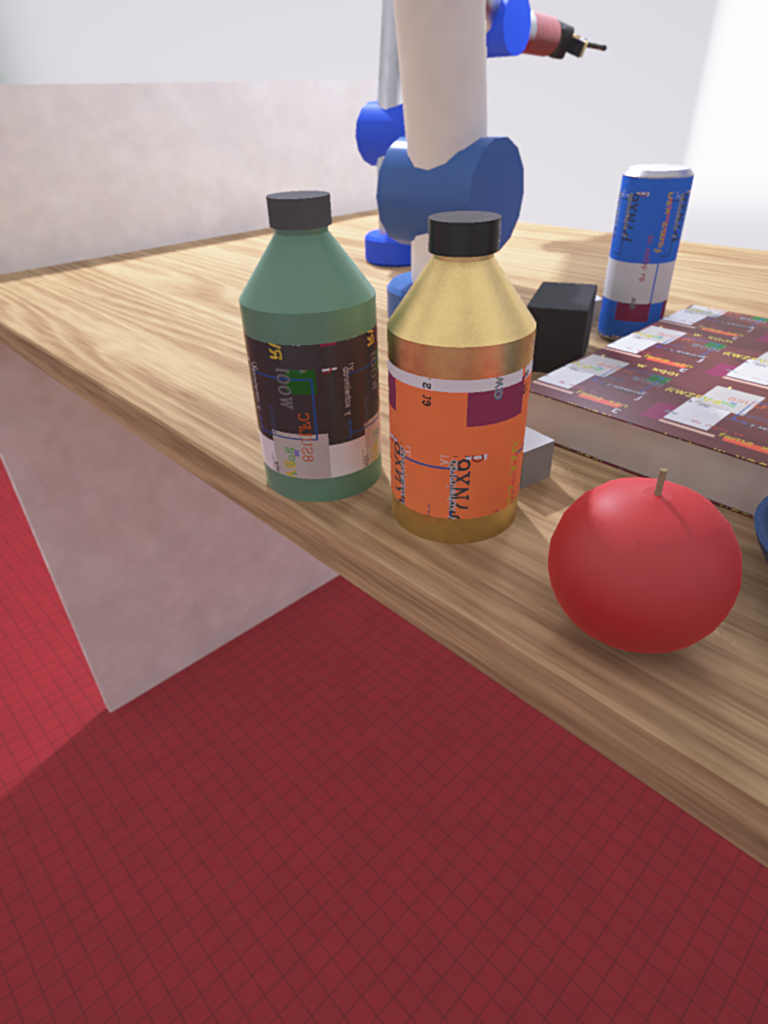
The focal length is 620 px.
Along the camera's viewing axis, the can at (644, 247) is 495 mm out.
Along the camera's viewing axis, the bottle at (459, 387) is 263 mm out.
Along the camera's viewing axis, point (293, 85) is 1035 mm out.
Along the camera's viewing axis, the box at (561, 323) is 468 mm out.
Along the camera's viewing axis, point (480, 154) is 501 mm out.
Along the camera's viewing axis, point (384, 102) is 737 mm out.
